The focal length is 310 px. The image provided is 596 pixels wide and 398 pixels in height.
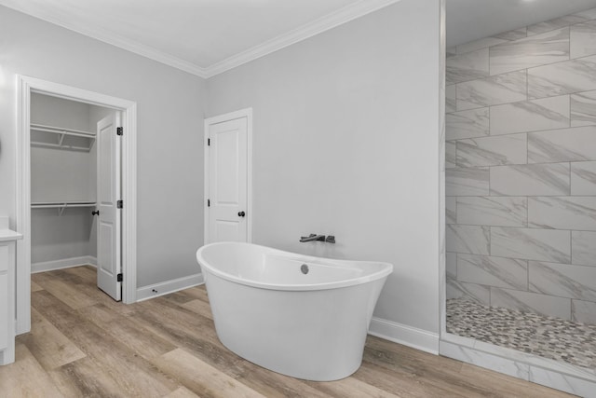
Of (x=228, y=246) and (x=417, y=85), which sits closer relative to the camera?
(x=417, y=85)

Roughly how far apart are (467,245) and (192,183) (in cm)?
312

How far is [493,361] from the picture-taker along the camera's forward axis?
1.98m

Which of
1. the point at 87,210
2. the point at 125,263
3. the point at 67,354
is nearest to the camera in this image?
the point at 67,354

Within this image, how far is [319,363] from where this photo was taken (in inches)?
72.7

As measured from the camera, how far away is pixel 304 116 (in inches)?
115

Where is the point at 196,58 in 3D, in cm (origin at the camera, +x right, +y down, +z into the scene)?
(-115, -158, 350)

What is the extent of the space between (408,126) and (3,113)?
3.10m

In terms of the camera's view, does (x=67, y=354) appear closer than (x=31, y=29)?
Yes

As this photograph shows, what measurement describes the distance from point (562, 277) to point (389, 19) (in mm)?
2610

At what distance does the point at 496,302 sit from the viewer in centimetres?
301

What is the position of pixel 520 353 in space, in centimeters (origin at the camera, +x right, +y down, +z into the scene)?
(140, 97, 196)

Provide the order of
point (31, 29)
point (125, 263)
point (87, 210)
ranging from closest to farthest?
point (31, 29) → point (125, 263) → point (87, 210)

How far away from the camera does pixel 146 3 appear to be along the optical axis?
251cm

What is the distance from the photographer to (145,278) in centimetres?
333

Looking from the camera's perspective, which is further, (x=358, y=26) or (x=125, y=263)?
(x=125, y=263)

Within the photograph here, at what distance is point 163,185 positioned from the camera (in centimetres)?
346

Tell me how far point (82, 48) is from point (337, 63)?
2.32 meters

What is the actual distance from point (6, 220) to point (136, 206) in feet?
3.31

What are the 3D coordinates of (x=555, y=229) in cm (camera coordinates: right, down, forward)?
(225, 27, 271)

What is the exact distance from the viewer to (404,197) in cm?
234

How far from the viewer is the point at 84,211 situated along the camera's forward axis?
4816 mm

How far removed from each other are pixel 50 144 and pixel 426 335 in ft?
17.1
